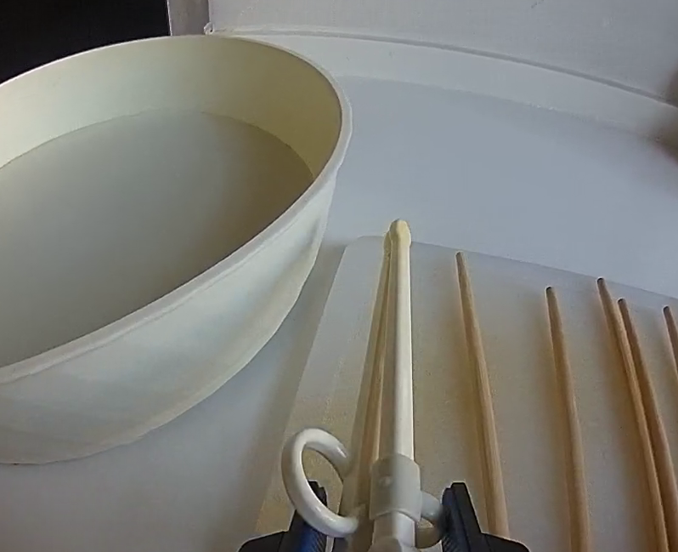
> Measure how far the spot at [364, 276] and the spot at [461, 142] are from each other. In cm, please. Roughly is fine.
17 cm
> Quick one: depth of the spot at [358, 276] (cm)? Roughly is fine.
25 cm
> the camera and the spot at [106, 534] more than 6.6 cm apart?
yes
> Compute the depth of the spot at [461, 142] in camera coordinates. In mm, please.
370 mm
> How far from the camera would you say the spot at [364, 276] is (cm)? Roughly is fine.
25 cm
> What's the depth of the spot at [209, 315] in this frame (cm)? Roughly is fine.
16 cm
